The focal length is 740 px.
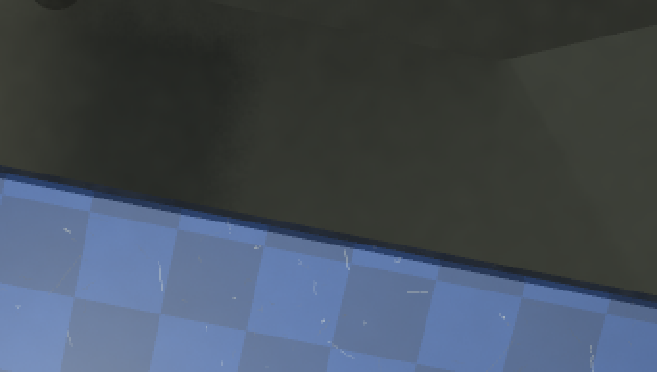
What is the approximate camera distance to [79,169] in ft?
3.696

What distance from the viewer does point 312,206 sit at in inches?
47.23

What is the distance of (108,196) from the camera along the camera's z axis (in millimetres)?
250

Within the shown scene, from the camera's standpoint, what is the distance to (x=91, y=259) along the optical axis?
0.820ft
